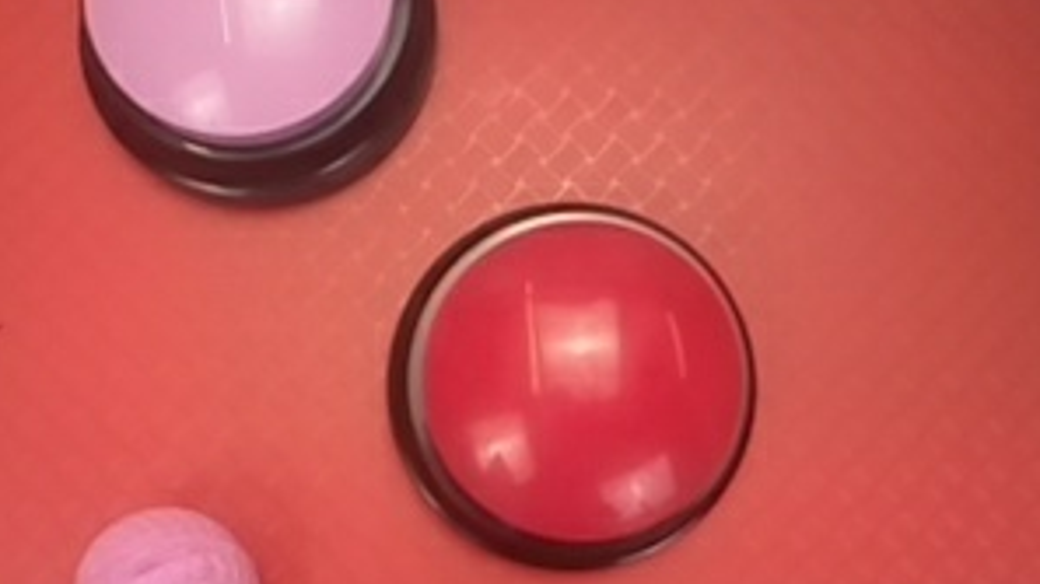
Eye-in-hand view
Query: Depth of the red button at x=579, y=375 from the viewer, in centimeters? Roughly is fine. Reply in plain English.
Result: The red button at x=579, y=375 lies at roughly 25 cm from the camera.
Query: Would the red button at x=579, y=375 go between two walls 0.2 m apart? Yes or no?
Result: Yes
